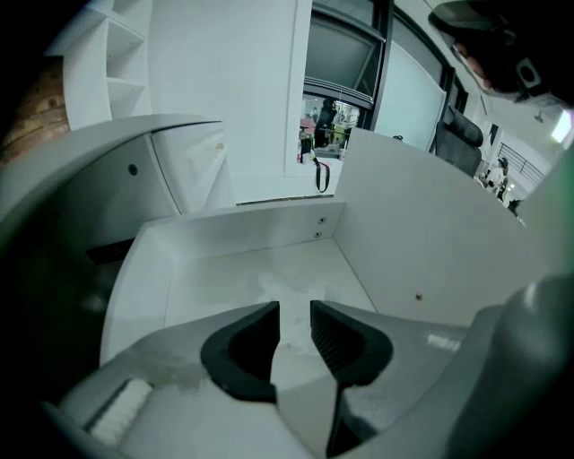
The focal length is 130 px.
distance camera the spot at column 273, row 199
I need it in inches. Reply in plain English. In this image, the depth of the spot at column 273, row 199 is roughly 48.0 in.
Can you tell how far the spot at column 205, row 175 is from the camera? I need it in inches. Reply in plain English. The z-distance from the camera to the spot at column 205, row 175 is 10.1 in.
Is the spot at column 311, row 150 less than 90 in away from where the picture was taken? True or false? True
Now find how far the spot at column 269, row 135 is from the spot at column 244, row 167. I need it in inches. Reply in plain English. The real-world distance between the spot at column 244, row 167 and the spot at column 269, row 135 is approximately 11.6 in.
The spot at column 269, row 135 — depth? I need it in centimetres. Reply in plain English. The range from the camera to the spot at column 269, row 135 is 82.5 cm.
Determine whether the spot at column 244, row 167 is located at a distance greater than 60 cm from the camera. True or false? True
